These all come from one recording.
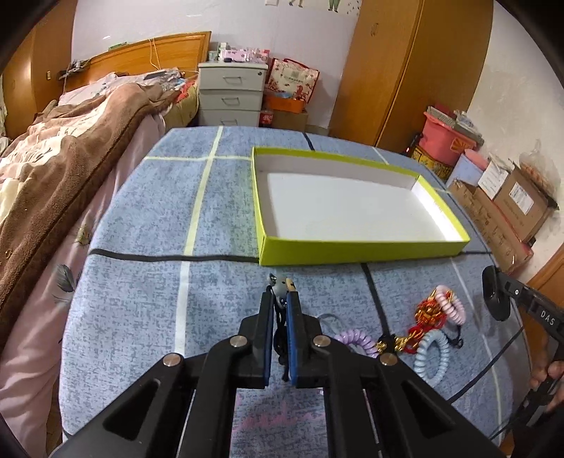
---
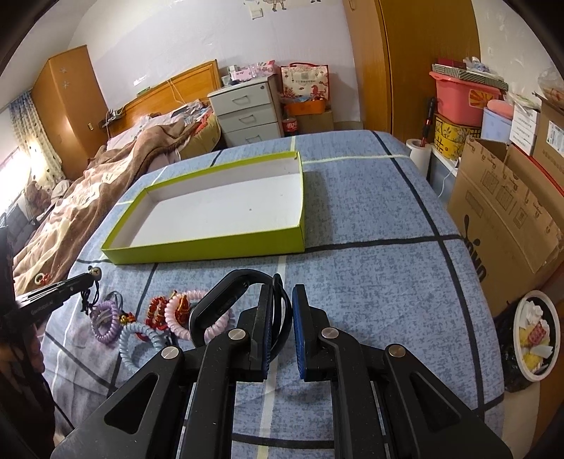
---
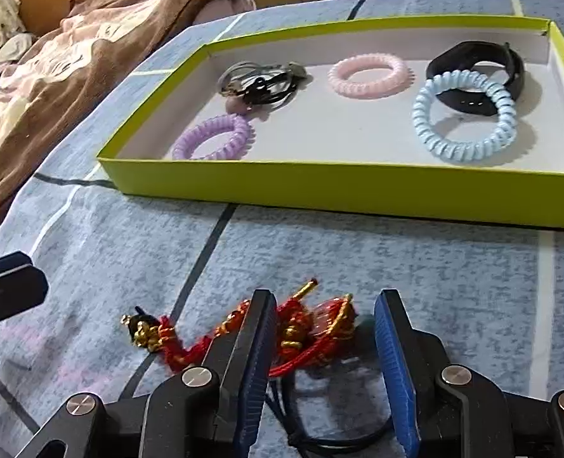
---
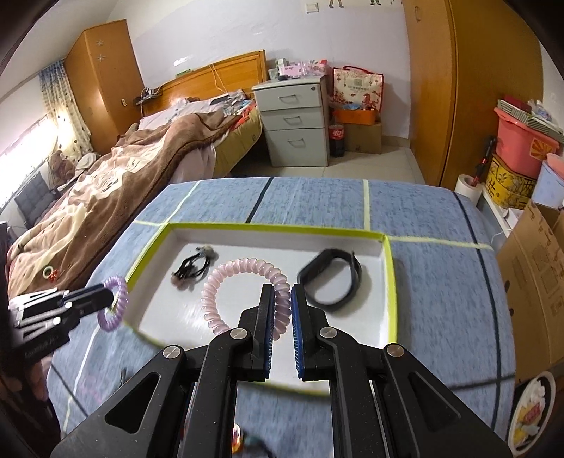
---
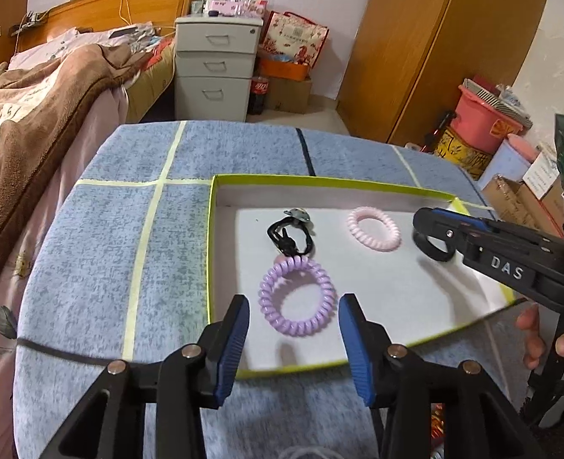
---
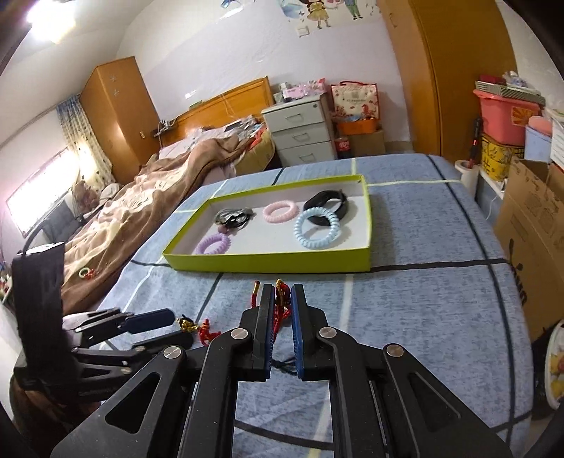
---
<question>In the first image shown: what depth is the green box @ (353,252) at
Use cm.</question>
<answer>Its depth is about 17.3 cm.</answer>
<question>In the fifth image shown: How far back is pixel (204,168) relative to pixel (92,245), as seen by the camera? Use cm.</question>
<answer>Roughly 8.3 cm farther from the camera.</answer>
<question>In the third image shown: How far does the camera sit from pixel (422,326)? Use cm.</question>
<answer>Its depth is about 13.4 cm.</answer>
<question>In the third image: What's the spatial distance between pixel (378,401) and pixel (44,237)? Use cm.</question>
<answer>25.5 cm or so.</answer>
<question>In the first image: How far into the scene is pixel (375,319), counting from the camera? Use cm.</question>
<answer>15.9 cm.</answer>
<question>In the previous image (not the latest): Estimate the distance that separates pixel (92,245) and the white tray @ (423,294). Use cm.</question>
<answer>Roughly 28.6 cm in a straight line.</answer>
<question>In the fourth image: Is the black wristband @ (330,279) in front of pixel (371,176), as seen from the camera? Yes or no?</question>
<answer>Yes</answer>
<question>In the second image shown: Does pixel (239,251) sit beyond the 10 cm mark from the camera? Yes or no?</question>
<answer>Yes</answer>
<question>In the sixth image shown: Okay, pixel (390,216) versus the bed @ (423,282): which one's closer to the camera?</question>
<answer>The bed @ (423,282), by the look of it.</answer>
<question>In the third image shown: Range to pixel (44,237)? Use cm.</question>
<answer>I'd say 25.6 cm.</answer>
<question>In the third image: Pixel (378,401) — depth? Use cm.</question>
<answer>That's 12.3 cm.</answer>
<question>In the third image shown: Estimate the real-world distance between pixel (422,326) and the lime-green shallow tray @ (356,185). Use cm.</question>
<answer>Somewhere around 6.3 cm.</answer>
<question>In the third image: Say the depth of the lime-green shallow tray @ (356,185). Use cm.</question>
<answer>About 16.0 cm from the camera.</answer>
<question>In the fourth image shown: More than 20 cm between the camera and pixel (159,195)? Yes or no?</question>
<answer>Yes</answer>
